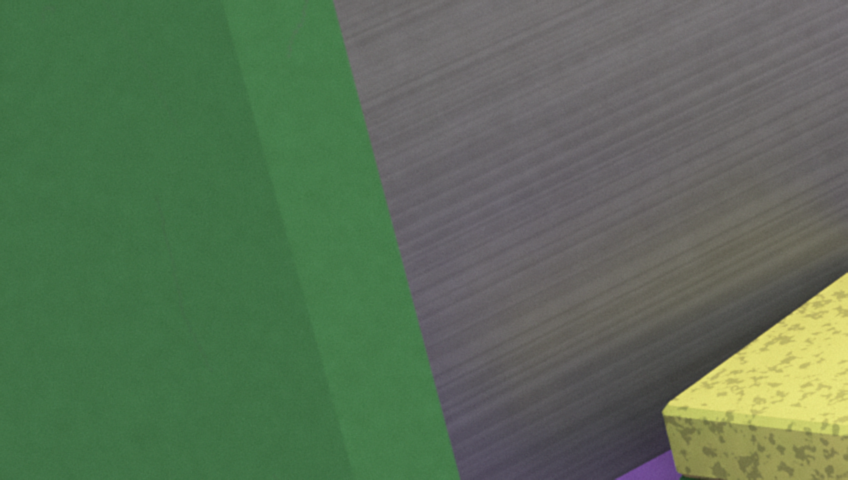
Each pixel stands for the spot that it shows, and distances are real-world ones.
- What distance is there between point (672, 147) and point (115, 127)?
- ~42.4cm
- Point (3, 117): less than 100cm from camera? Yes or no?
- yes
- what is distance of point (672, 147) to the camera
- ~90.2cm
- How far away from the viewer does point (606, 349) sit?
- ~90.0cm
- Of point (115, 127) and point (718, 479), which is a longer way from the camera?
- point (718, 479)
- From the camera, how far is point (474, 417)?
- ~87.8cm
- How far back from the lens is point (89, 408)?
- ~52.8cm
